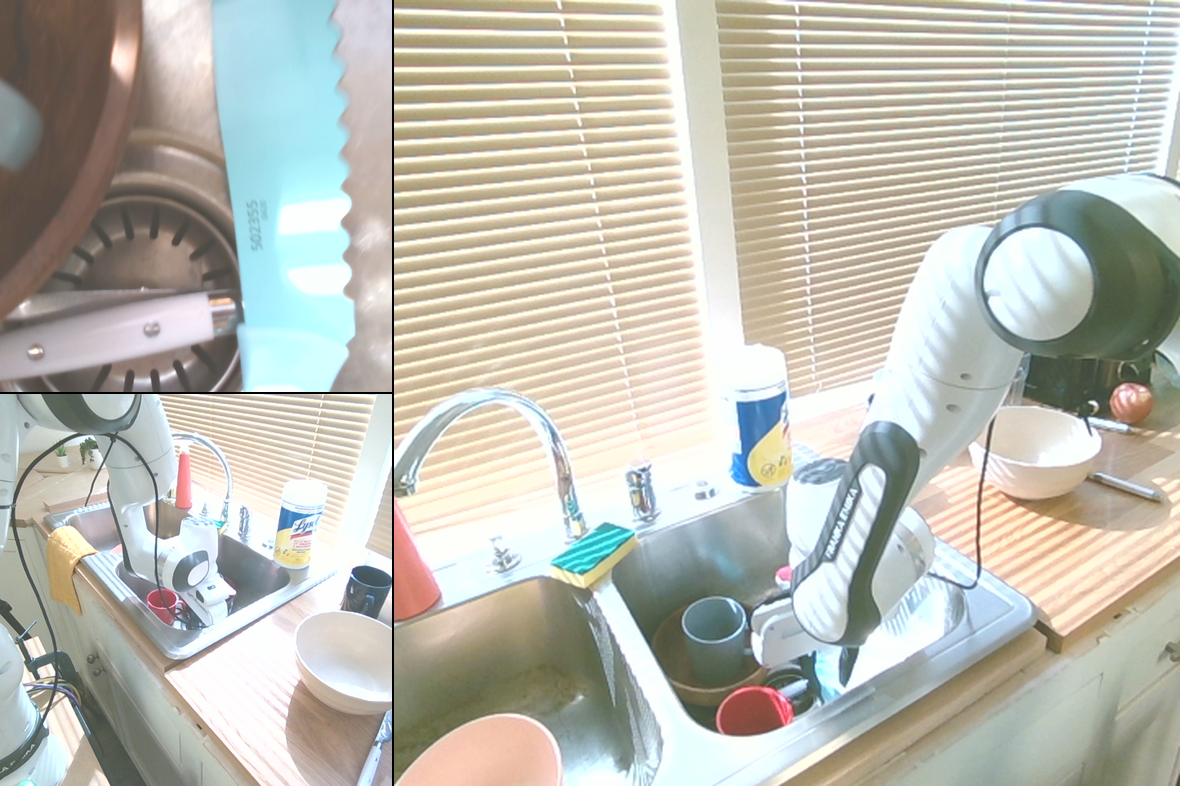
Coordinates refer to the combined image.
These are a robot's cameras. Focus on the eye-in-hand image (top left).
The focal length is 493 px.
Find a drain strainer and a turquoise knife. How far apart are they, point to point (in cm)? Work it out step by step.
Drain strainer: at (161, 237), depth ≈ 19.0 cm
Turquoise knife: at (284, 163), depth ≈ 18.0 cm
Difference across the image ≈ 5.3 cm
Depth difference = 19.0 − 18.0 = 1.0 cm
Total distance = √(difference across the image² + depth difference²) = √(5.3² + 1.0²) = 5.4 cm
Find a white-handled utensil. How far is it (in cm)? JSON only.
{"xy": [104, 335], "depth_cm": 15.9}
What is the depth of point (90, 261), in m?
0.189
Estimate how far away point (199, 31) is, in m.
0.182
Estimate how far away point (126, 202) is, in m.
0.183
